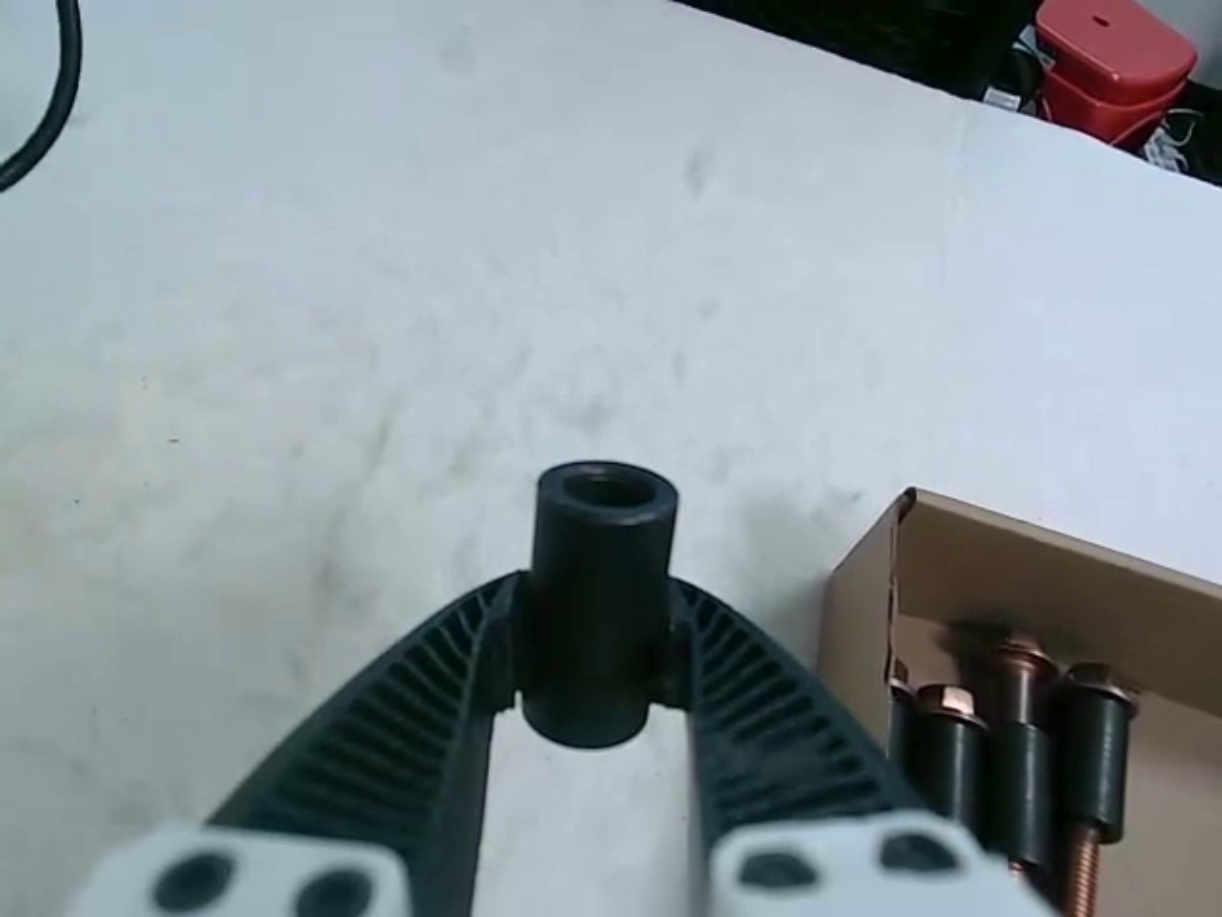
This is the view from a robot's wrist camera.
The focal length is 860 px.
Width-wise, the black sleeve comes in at 0.024 m.
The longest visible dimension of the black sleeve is 0.043 m.
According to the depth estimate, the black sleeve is 0.120 m from the camera.
